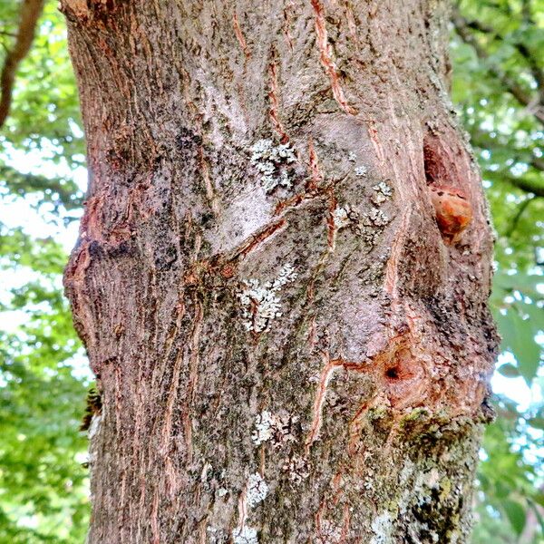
1. What's the physical length of the white lichen crust at (264, 300), in mm? Just the number.
48
2. Wider than 50 mm? I mean the white lichen crust at (264, 300). True or false?
False.
3. How far into the scene is the white lichen crust at (264, 300), counting from the camera, in mm? Just the number.
501
